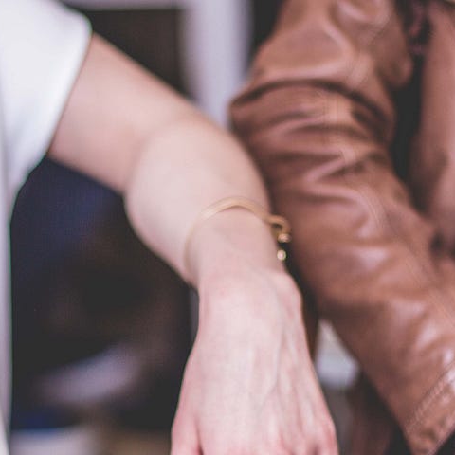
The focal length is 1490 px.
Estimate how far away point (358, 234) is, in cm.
103.6
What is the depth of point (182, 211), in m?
0.959
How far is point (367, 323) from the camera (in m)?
1.026
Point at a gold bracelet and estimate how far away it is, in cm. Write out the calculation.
Pixel: (250, 207)
Edges: (190, 225), (288, 222)
Apparent span = √((288 - 190)² + (225 - 222)²) = 98 px
Physical span ≈ 6.5 cm
Depth = focal length · physical span / apparent span = 1490 · 6.5 / 98 = 98.8 cm
